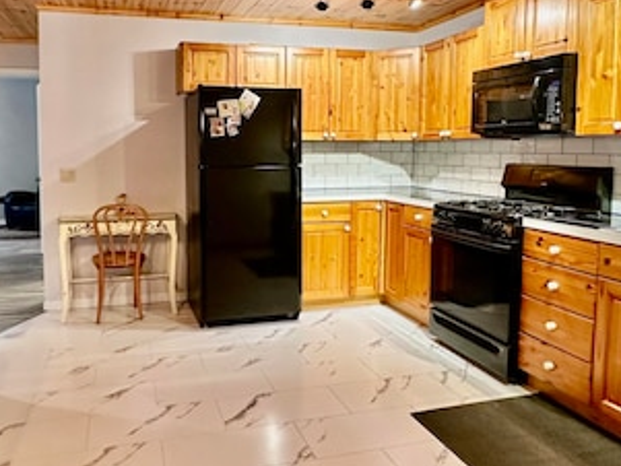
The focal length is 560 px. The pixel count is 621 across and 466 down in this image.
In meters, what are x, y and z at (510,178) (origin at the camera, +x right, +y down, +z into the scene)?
(1.38, -0.41, 4.06)

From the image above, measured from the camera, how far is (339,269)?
4.69 metres

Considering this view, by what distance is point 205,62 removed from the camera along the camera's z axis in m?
4.24

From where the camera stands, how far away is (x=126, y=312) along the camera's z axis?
14.8 feet

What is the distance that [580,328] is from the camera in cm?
292

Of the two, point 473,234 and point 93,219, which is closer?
point 473,234

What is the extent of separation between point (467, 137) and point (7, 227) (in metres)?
7.58

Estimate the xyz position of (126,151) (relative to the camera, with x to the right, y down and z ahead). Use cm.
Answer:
(-157, -70, 455)

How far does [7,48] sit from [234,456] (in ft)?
16.0

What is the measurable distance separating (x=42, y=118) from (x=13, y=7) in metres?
0.94

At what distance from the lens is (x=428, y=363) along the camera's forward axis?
367cm

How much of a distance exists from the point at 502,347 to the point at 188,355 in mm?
1907

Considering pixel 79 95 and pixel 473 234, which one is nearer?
pixel 473 234

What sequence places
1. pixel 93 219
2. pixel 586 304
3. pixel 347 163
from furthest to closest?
pixel 347 163 → pixel 93 219 → pixel 586 304

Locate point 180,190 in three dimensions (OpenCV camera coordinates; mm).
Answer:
(-1150, -383, 4750)

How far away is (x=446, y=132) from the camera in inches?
173

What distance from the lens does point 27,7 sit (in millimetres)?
4194

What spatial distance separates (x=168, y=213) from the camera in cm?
463

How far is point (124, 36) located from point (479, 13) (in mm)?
2853

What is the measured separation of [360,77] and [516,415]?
2.90 meters

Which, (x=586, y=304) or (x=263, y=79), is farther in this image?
(x=263, y=79)

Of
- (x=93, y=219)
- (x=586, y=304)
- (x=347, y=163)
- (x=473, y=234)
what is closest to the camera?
(x=586, y=304)

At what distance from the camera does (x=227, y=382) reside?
3.26 m
